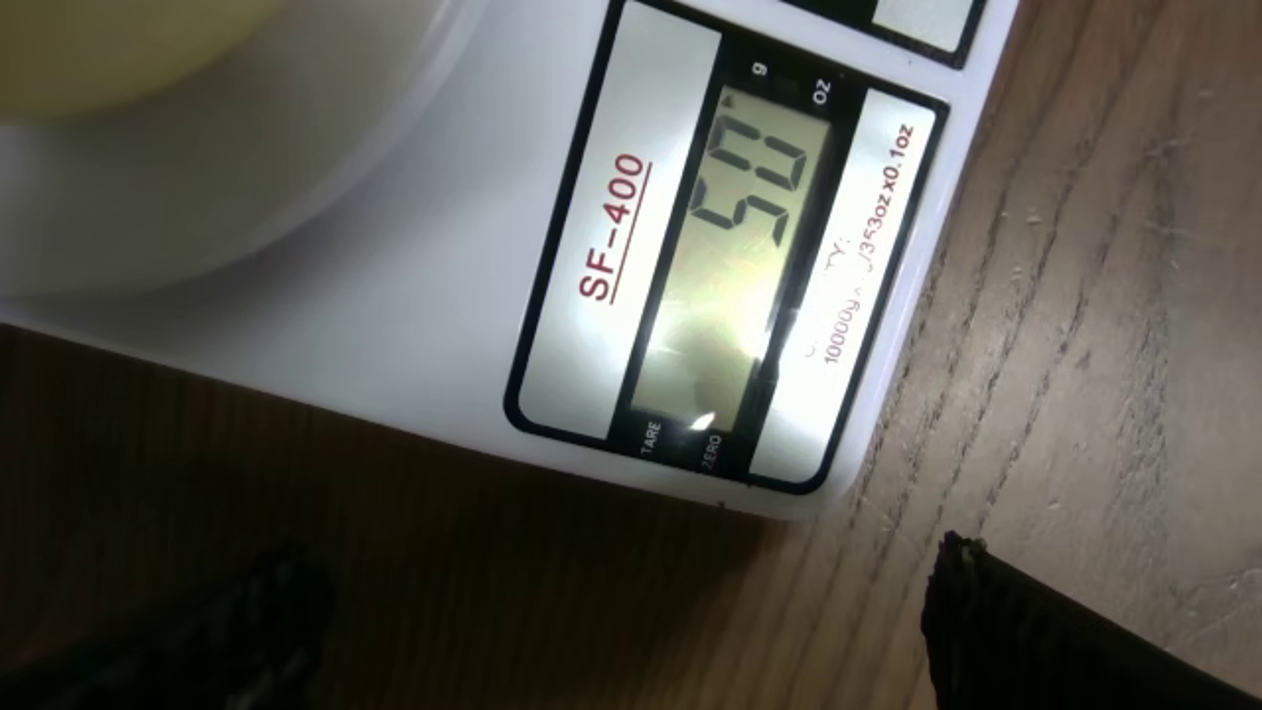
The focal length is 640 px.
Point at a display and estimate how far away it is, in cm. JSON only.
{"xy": [764, 144], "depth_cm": 10.0}
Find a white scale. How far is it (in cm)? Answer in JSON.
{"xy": [602, 292], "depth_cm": 9.9}
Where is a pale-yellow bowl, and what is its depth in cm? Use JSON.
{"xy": [93, 52], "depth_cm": 7.4}
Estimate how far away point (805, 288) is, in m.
0.104
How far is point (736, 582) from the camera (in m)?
0.129
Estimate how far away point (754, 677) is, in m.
0.132
